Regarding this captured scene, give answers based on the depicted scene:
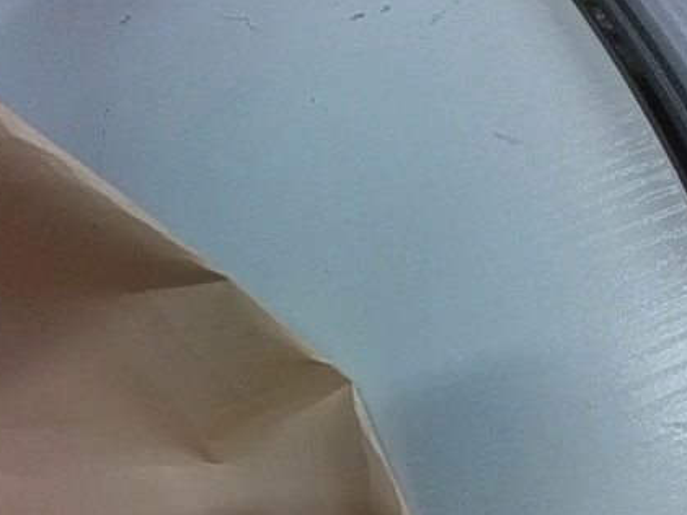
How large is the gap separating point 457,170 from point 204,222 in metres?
0.065

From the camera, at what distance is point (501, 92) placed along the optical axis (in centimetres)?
11.1

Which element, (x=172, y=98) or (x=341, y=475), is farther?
(x=172, y=98)

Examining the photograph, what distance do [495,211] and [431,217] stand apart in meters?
0.013

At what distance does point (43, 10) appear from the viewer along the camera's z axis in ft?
0.779

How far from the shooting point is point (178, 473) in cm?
11.6

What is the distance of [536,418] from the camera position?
0.298 feet

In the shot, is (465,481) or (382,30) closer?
(465,481)

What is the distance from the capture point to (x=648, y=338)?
8.6cm

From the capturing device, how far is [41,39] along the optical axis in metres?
0.226

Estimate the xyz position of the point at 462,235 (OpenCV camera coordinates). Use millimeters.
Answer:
(23, -4, 107)

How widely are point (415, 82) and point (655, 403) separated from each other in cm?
8.4

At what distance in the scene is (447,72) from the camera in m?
0.118

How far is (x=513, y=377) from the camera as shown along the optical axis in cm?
9.5

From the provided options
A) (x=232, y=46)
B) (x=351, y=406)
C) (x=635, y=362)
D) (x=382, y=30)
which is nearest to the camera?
(x=635, y=362)

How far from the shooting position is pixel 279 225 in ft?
0.419

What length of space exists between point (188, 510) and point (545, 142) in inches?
4.33

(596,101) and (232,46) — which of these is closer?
(596,101)

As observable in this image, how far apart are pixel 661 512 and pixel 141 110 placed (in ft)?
0.571

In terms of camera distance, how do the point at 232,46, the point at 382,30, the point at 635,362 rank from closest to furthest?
the point at 635,362 → the point at 382,30 → the point at 232,46

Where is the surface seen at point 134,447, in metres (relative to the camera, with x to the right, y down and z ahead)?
(-0.050, 0.045, 0.121)

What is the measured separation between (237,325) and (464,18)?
0.086 metres

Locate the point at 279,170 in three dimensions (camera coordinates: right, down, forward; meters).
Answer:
(-0.015, -0.021, 0.132)
